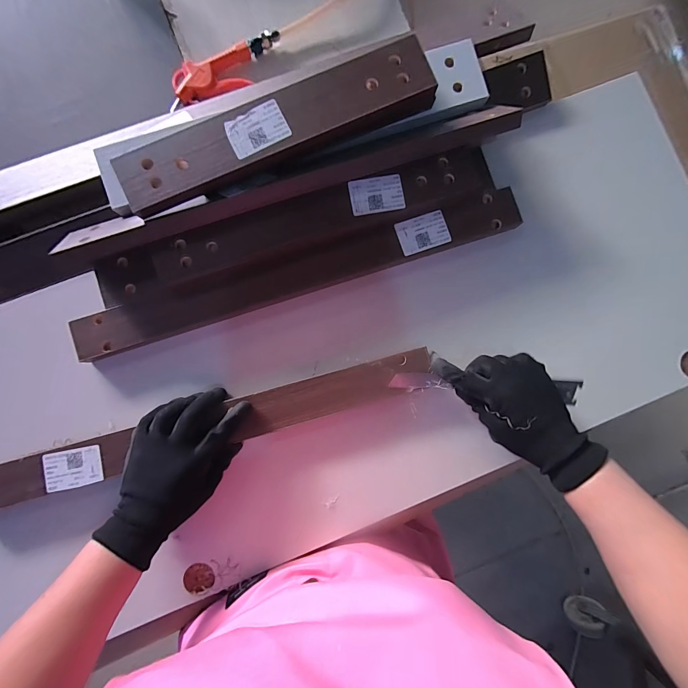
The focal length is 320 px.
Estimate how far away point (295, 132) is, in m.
0.315
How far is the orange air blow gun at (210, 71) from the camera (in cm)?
53.7
